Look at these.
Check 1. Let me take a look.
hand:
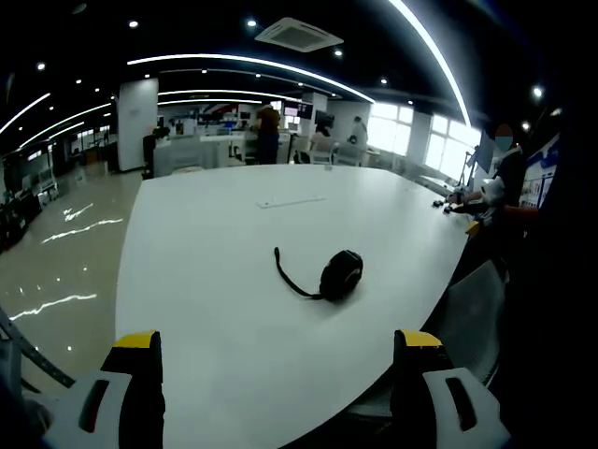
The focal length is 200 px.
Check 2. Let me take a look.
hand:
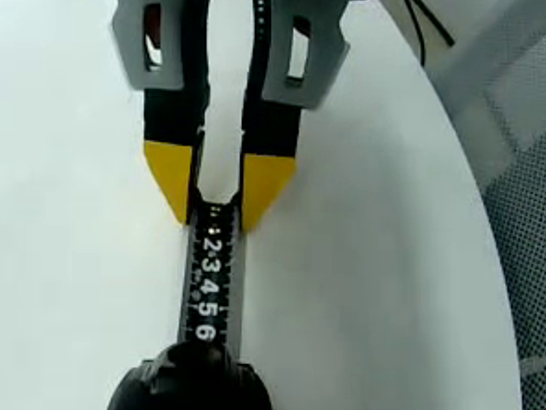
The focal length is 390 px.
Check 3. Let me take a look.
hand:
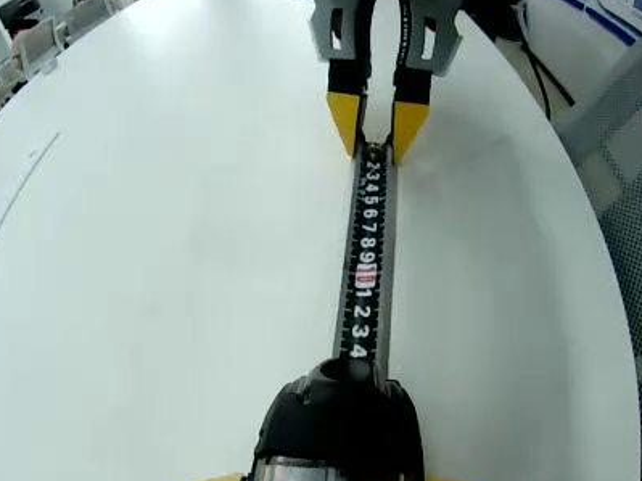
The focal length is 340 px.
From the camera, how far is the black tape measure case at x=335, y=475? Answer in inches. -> 2.3 inches.
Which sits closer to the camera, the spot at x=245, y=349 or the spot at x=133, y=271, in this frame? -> The spot at x=245, y=349.
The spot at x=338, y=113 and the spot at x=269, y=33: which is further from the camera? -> The spot at x=269, y=33.
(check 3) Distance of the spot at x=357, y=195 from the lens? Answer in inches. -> 8.1 inches.
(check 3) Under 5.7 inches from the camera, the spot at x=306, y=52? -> No.
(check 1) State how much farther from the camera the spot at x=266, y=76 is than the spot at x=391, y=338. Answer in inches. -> 154.5 inches.
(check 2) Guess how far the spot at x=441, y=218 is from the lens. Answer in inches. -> 8.6 inches.
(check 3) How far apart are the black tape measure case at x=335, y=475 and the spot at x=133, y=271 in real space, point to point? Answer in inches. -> 7.3 inches.
